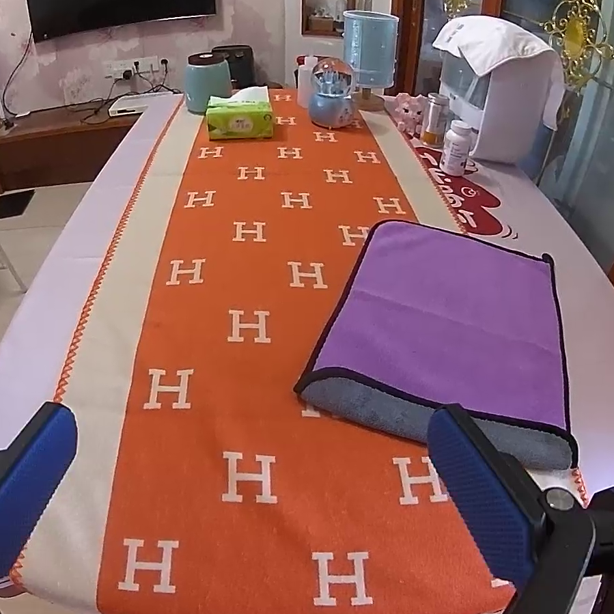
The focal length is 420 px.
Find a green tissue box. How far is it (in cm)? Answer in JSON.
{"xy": [229, 119], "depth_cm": 79.4}
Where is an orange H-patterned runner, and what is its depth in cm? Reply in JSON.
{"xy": [210, 505], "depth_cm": 31.3}
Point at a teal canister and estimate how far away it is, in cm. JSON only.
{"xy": [206, 70], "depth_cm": 87.1}
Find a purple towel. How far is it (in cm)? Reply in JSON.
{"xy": [441, 316], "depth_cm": 45.3}
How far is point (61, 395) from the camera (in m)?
0.39
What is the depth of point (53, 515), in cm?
29.8
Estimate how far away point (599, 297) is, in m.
0.47
